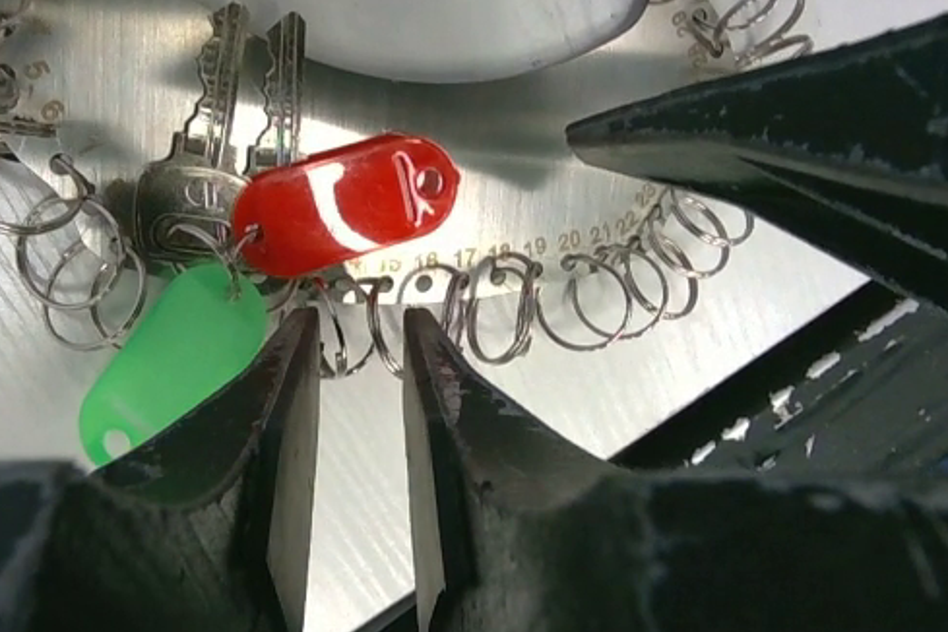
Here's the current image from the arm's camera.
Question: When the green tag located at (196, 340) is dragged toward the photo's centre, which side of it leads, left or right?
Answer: Right.

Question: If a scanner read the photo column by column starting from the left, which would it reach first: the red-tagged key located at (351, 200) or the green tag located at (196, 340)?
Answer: The green tag.

